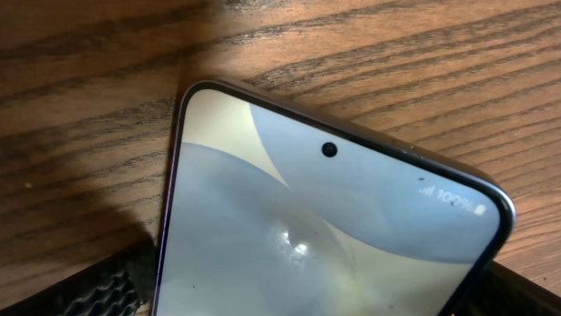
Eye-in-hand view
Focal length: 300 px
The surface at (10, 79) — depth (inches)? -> 2.5
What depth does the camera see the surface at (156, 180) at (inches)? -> 3.4
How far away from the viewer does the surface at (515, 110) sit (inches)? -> 4.7
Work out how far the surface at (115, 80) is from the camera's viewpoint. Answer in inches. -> 2.7
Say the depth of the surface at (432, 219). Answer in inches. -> 2.8
